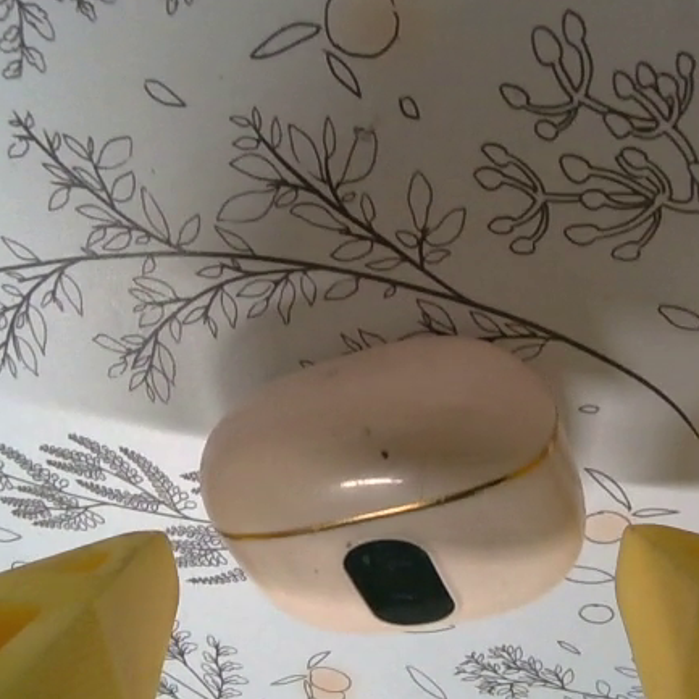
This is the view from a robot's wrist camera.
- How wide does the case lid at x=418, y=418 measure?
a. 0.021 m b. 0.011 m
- a.
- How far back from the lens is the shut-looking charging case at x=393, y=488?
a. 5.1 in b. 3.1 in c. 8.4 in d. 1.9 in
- b.
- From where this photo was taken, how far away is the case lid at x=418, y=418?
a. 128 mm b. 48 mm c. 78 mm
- c.
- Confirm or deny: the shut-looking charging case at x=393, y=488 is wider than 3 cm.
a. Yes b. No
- a.
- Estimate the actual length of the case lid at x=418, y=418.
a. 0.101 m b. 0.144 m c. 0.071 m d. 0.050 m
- d.
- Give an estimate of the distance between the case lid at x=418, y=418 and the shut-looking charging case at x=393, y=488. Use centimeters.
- 1.0 cm
